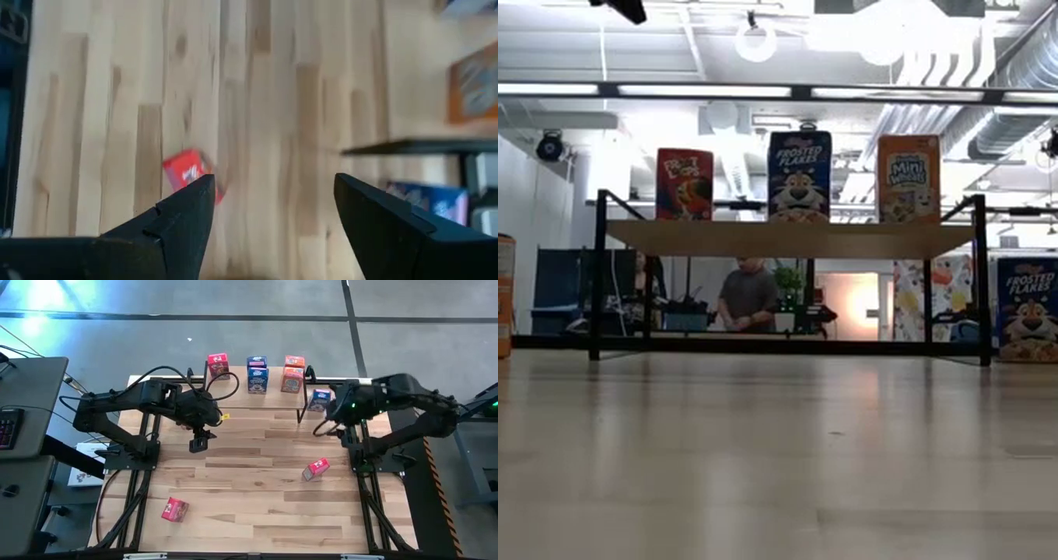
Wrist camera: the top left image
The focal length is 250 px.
**In the approach direction, what's the distance between the fingertips and the orange box at pixel (474, 82)? Answer in cm. No need to be exact.**
Something like 16 cm.

**Is the orange box at pixel (474, 82) leftward or rightward of the gripper?**
It's right for the orange box at pixel (474, 82).

